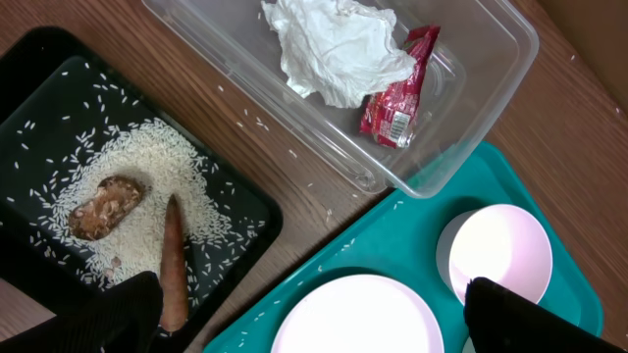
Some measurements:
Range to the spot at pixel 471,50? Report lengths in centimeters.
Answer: ~32.9 cm
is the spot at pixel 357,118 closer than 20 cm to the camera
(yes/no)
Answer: no
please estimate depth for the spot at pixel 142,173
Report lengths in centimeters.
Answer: ~30.6 cm
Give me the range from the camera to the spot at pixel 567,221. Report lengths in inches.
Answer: ~15.8 in
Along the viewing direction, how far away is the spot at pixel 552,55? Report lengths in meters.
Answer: ~0.402 m
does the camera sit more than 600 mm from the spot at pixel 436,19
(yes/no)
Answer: no
